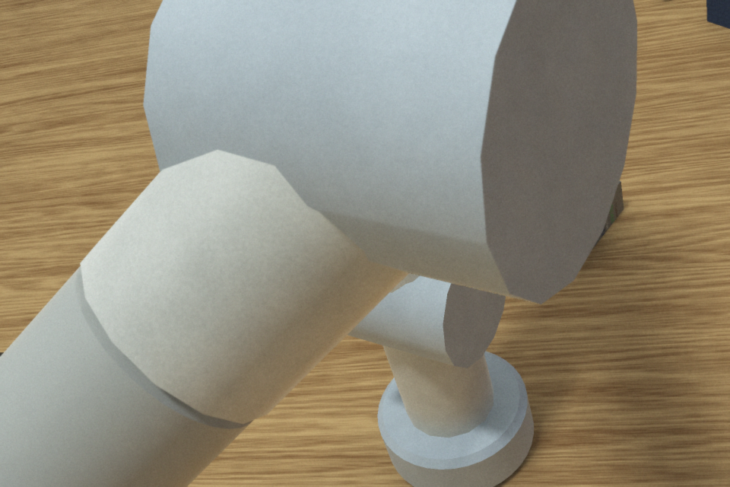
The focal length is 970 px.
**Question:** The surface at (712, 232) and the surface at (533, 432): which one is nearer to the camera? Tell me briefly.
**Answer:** The nearer one is the surface at (533, 432).

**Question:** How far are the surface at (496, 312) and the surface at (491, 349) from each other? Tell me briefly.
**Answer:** It comes to 13.3 centimeters.

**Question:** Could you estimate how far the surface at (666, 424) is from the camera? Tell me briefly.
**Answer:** Somewhere near 56.9 centimeters.

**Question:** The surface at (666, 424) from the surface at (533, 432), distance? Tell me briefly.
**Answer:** I'd say 7.7 centimeters.

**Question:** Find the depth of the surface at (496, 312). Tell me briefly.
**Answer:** Depth: 51.8 centimeters.

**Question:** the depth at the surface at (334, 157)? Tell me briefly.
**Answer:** 16.9 centimeters or so.

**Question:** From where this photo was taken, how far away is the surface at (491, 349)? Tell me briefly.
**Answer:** It's 64.6 centimeters away.

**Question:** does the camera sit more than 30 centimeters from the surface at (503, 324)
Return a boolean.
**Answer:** true

